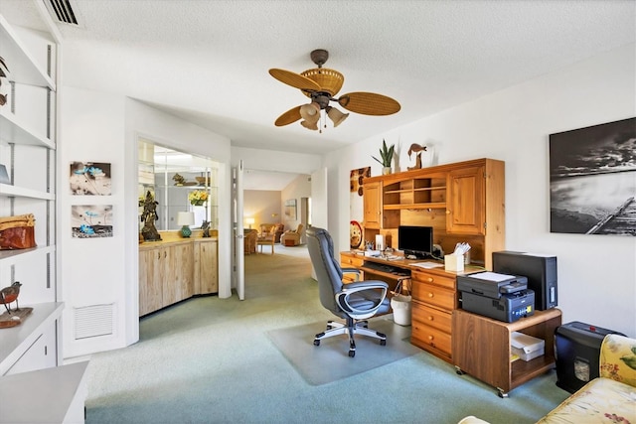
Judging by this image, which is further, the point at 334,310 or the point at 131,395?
the point at 334,310

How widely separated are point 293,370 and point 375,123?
3.07m

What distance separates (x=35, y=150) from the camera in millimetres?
1652

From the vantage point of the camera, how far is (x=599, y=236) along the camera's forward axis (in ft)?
7.38

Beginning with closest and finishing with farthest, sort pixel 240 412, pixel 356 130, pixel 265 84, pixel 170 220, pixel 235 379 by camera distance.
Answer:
pixel 240 412 → pixel 235 379 → pixel 265 84 → pixel 356 130 → pixel 170 220

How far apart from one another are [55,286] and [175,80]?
6.29 feet

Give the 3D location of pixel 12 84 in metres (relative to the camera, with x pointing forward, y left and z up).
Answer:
(1.58, 1.63, 0.68)

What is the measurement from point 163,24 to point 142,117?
163cm

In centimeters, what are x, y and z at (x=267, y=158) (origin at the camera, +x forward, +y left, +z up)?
(561, 95, 102)

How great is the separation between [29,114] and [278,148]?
4.02 meters

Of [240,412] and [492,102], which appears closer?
[240,412]

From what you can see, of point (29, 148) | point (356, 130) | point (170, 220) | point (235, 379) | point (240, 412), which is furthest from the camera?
point (170, 220)

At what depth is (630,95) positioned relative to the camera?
2107mm

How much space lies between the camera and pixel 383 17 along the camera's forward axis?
5.92 ft

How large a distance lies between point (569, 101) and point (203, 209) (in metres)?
5.08

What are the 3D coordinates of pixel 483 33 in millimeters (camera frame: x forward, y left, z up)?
(1967, -1100, 1190)

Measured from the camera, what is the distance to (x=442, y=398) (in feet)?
6.90

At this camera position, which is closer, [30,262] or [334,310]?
[30,262]

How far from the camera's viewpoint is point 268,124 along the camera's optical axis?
4.00m

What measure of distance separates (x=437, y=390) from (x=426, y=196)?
2.14 metres

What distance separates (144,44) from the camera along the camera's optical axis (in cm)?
211

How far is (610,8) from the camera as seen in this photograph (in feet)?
5.71

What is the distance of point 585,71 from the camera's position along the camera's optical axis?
7.64ft
